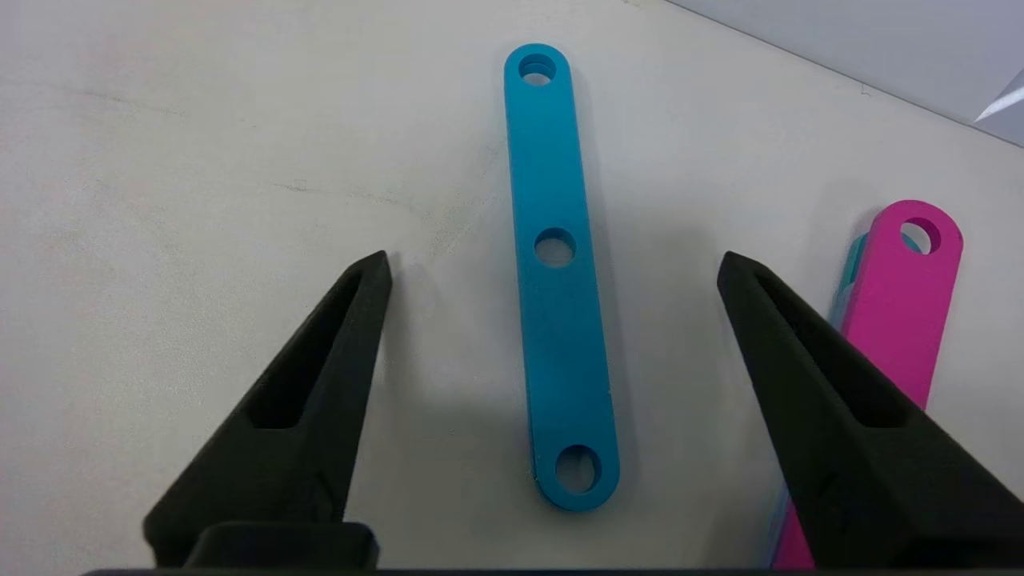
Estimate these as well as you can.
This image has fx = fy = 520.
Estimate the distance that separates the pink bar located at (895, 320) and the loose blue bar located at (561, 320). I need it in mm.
roughly 74 mm
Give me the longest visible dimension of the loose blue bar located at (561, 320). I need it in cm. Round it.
roughly 12 cm
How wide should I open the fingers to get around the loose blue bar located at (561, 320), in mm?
roughly 18 mm
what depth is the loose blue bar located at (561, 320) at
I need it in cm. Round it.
roughly 12 cm
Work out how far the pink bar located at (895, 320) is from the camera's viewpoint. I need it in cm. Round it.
roughly 11 cm
